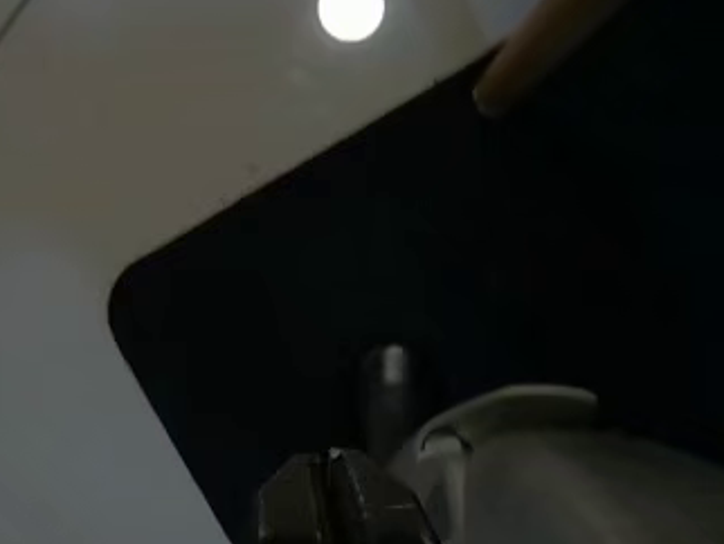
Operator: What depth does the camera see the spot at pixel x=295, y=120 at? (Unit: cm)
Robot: About 61.7 cm
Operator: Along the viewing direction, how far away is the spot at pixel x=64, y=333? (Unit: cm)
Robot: About 60.4 cm
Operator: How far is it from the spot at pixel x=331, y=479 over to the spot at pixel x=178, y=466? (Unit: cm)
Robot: About 54.0 cm
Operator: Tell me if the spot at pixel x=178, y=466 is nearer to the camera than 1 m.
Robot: Yep
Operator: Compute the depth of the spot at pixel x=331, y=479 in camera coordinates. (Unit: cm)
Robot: About 9.6 cm
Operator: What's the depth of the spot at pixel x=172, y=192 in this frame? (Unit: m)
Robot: About 0.614 m
